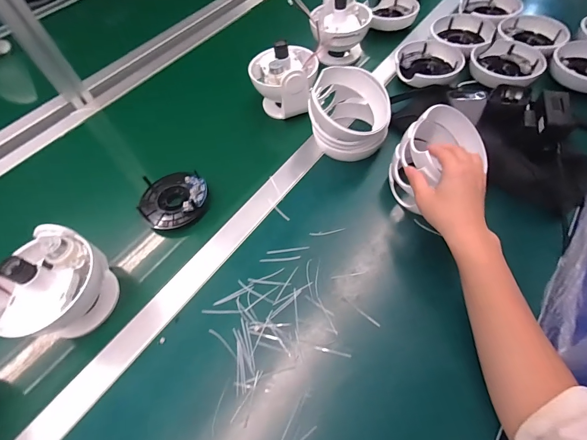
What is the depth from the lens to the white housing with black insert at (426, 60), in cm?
57.1
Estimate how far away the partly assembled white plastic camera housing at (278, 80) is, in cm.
54.2
